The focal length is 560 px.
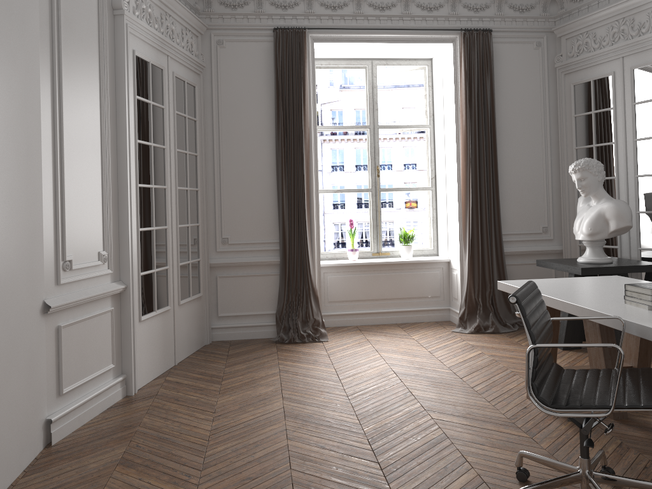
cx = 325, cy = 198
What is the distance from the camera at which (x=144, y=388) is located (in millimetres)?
4168

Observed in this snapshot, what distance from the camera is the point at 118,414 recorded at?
363 cm

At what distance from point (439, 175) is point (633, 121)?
207 centimetres

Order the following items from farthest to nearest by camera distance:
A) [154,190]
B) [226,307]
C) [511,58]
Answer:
[511,58] > [226,307] > [154,190]

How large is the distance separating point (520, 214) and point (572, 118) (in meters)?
1.12

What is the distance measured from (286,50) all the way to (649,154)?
354cm

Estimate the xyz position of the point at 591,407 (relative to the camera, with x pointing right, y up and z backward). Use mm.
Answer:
(995, -784, -2112)

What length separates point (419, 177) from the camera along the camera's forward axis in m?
9.44

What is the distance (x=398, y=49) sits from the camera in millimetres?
6260

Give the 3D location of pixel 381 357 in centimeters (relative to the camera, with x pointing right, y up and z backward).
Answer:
(48, -136, -482)

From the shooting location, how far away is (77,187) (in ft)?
11.6

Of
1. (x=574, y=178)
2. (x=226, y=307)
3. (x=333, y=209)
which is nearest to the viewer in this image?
(x=574, y=178)

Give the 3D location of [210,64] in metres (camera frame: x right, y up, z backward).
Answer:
(-1.17, 1.36, -5.69)

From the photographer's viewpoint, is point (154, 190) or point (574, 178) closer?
point (154, 190)

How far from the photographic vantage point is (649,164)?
5.06 m

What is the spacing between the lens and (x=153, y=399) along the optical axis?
3.91 m

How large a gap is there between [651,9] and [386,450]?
4448mm

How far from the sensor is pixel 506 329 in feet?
18.6

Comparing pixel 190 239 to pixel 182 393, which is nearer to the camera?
pixel 182 393

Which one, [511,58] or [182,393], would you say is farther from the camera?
[511,58]

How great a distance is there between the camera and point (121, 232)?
4026mm

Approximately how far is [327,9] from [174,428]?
4221mm

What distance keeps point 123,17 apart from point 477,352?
3917 mm
